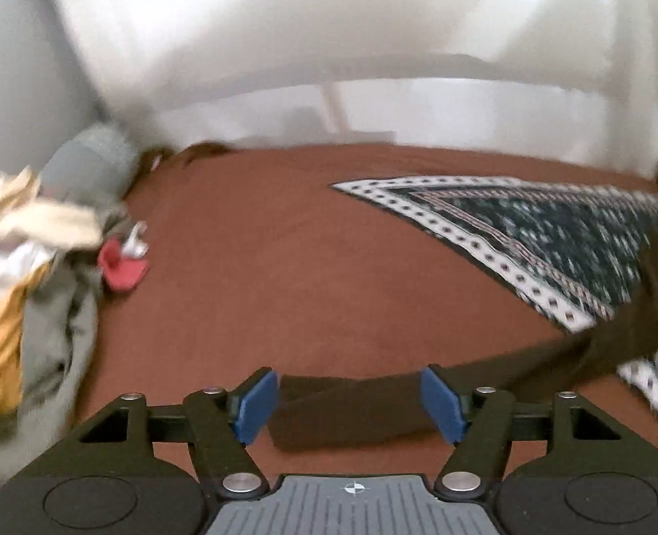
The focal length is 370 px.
Guess how far the grey pillow at pixel (87, 166) is from the lens. Report lengths in centimeters. Leave out the unit. 49.3
Is the spot at pixel (196, 315) more than 75 centimeters from where the picture was taken? no
Camera distance of the spot at pixel (128, 359)? Report lengths in centimeters. Leave out the unit. 34.7
Would the spot at pixel (182, 260) be more than 20 centimeters from the camera in this shot? yes
How much farther than the spot at pixel (478, 408) is the spot at pixel (340, 416) from the camera? Report lengths in centimeters. Leave out the unit. 17.2
the depth at the spot at pixel (315, 430)? Report lengths in centimeters. Leave out the unit. 25.9
